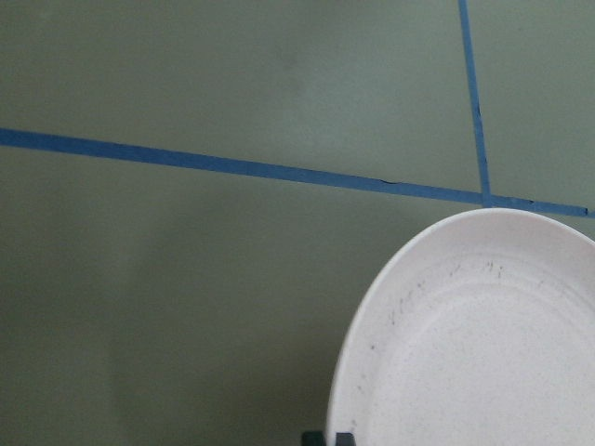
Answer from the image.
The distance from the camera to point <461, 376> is 217 millimetres.
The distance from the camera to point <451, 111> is 371 millimetres.
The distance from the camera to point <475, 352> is 224 millimetres.
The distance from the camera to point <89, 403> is 227 millimetres.
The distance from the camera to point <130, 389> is 235 millimetres.
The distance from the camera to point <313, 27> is 334 millimetres.
